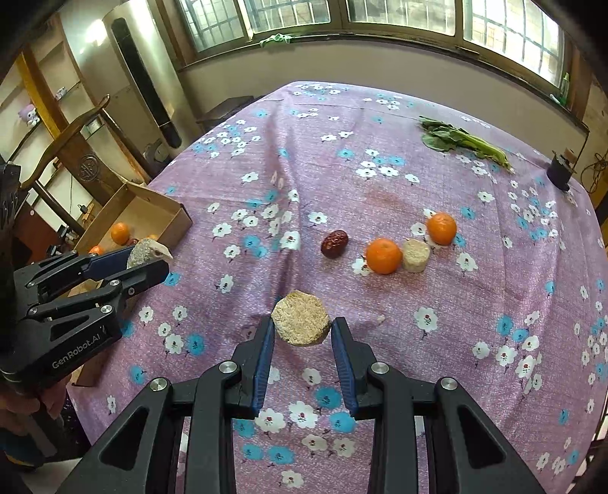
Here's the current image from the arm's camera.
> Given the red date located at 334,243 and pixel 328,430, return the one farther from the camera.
the red date located at 334,243
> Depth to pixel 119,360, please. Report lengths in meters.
about 0.214 meters
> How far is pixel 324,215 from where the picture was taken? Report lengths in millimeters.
about 270 millimeters
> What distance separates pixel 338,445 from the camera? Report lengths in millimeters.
about 147 millimeters
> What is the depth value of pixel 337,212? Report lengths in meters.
about 0.270 meters
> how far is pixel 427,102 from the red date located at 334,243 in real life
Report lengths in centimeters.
about 47.9 centimeters
